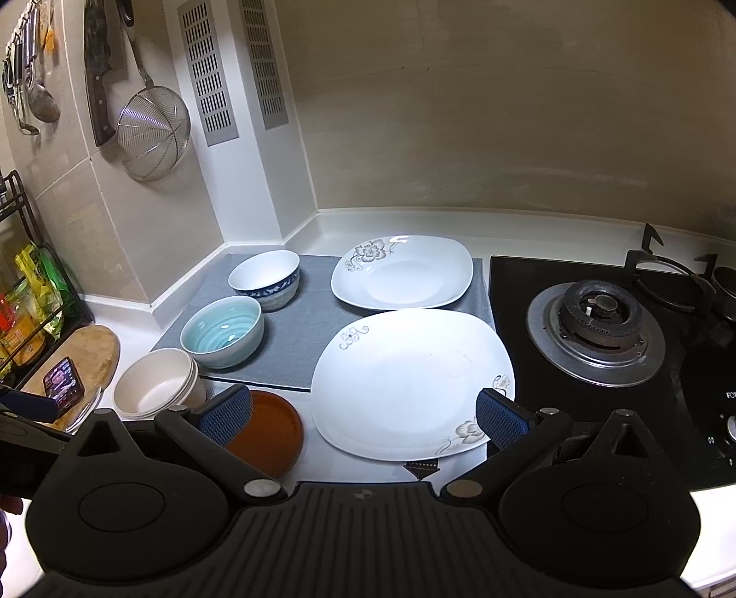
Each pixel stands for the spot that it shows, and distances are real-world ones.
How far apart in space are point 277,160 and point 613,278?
2.048ft

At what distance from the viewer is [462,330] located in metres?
0.385

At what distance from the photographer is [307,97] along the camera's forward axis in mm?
570

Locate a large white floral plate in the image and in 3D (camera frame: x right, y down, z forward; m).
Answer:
(409, 384), at (0.042, 0.081, 0.356)

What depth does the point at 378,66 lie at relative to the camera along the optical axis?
502mm

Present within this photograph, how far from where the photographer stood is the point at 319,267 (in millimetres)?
596

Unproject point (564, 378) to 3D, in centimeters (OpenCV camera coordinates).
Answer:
(21.9, 7.9, 33.5)

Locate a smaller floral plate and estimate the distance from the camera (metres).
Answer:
(402, 272), 0.549 metres

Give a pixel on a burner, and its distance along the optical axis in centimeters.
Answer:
[598, 322], 34.3 centimeters

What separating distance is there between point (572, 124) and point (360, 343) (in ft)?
1.701

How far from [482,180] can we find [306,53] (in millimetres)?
415

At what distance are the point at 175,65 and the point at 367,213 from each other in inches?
19.54

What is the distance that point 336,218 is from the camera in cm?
70.8

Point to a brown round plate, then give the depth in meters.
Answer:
(272, 433), 0.326 meters

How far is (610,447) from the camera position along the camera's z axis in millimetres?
62

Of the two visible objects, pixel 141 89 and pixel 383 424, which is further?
pixel 141 89

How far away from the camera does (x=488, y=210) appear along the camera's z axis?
60.7 cm

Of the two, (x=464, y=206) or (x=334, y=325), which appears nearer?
(x=334, y=325)

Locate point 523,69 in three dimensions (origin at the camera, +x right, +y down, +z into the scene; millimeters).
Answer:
(260, -402, 432)

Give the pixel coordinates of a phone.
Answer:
(64, 384)

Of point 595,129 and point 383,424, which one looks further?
point 595,129

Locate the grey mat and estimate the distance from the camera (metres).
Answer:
(294, 349), 0.442 metres

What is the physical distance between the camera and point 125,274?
47.0 centimetres
